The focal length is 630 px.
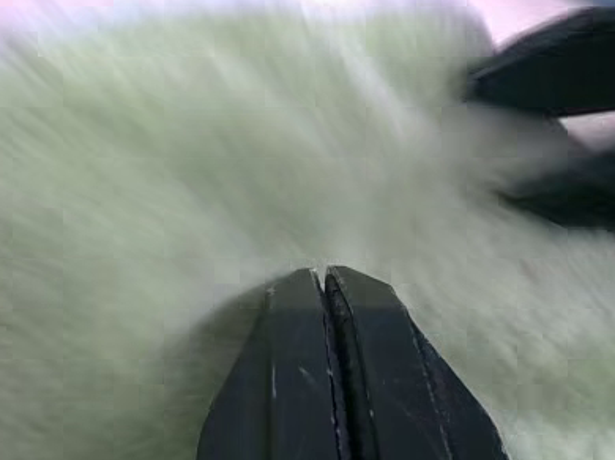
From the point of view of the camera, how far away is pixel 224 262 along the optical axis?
0.10 meters

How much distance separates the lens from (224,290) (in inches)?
3.68

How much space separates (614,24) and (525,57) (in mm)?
25

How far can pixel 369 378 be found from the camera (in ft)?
0.22

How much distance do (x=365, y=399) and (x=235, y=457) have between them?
0.01 meters

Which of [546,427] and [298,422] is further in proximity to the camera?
[546,427]

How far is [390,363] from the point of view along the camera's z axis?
70 mm

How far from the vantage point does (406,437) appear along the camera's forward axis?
2.48 inches

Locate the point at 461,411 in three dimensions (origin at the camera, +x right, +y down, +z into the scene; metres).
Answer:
(0.016, 0.020, 0.068)

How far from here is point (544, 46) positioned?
0.15 metres

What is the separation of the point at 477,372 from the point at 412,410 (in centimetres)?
3.6

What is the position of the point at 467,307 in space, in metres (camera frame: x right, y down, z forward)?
(0.027, 0.013, 0.107)

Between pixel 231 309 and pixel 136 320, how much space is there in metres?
0.01

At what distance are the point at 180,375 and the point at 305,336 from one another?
0.067ft

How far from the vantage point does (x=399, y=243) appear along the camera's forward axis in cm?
11.5

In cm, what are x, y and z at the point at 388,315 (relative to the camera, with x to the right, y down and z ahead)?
(1.0, 1.1, 7.9)

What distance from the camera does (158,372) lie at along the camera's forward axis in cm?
8.2

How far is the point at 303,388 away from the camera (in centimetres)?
6.7

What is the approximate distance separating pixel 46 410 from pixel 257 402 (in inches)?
1.24
